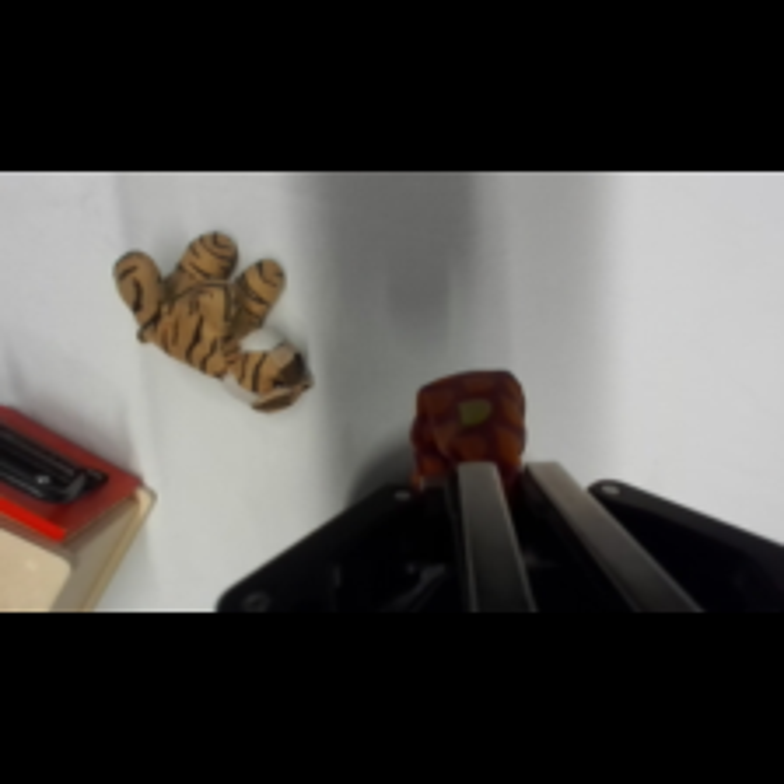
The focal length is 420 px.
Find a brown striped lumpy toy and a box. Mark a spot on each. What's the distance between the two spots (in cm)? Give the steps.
Brown striped lumpy toy: pixel (211, 320), depth: about 27.0 cm
Box: pixel (54, 516), depth: about 25.9 cm
Gap across the image: about 15.3 cm
Depth gap = 27.0 - 25.9 = 1.1 cm
Total distance = sqrt(gap across the image^2 + depth gap^2) = sqrt(15.3^2 + 1.1^2) = 15.3 cm
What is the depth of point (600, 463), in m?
0.365
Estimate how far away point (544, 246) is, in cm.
33.6
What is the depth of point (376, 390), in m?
0.344
